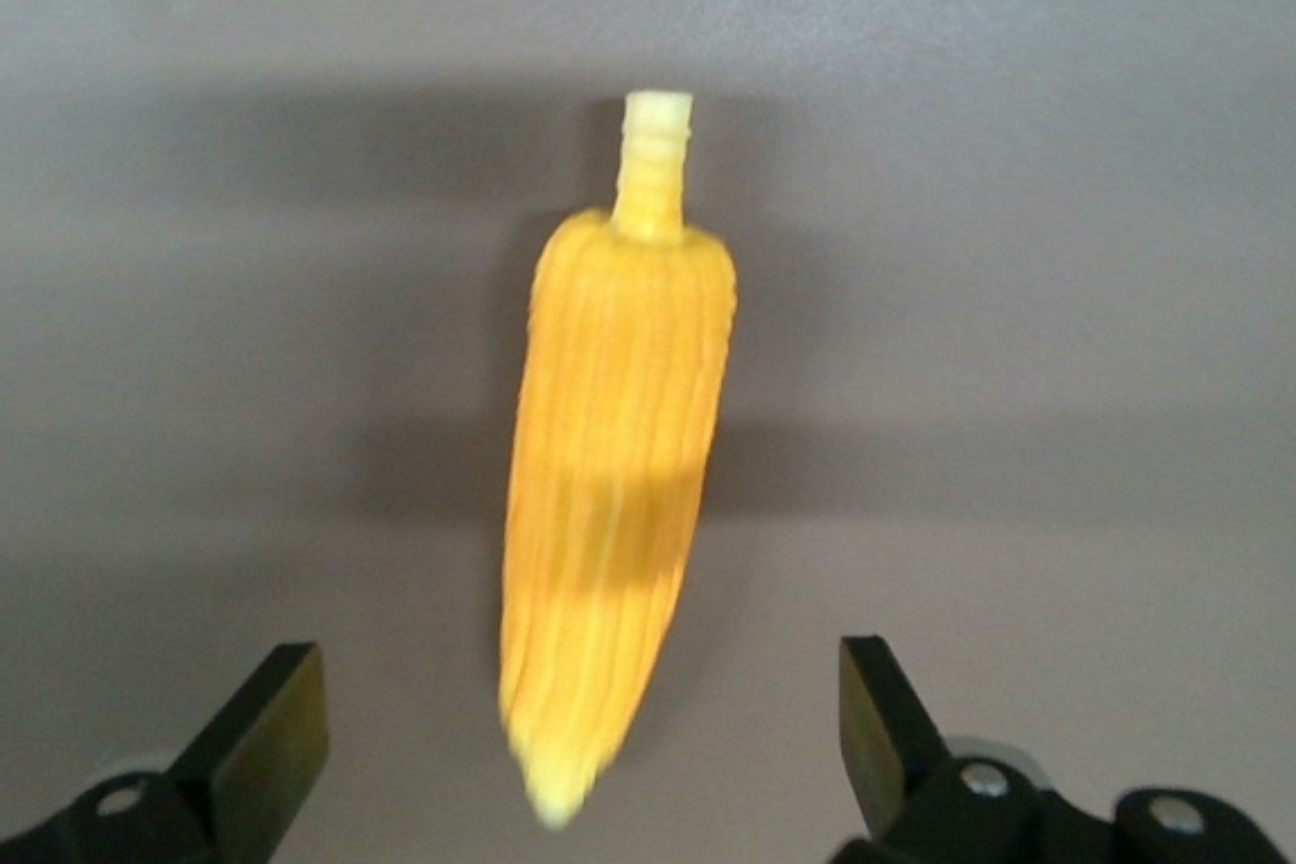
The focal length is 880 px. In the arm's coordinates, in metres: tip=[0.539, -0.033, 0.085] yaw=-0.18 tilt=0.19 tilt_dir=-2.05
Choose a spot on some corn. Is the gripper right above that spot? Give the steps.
Corn: pixel (634, 299)
Going straight down, the gripper lands at: (607, 522)
Gap right in the picture ≈ 0.006 m
Gap up in the picture ≈ 0.055 m
Picture right, in the arm's axes = (cos(yaw), sin(yaw)) = (cos(-0.18), sin(-0.18)) = (0.984, -0.179)
Picture up, in the arm's axes = (-sin(yaw), cos(yaw)) = (0.179, 0.984)
Move = gap right × picture right + gap up × picture up = 0.006 × (0.984, -0.179) + 0.055 × (0.179, 0.984) = (0.016, 0.053) m
New position = tip + move = (0.539, -0.033) + (0.016, 0.053) = (0.555, 0.020) m
Length of the move = √(0.016² + 0.053²) = 0.055 m
Lined up (within 0.02 m)? 0.055 ≥ 0.02, so no
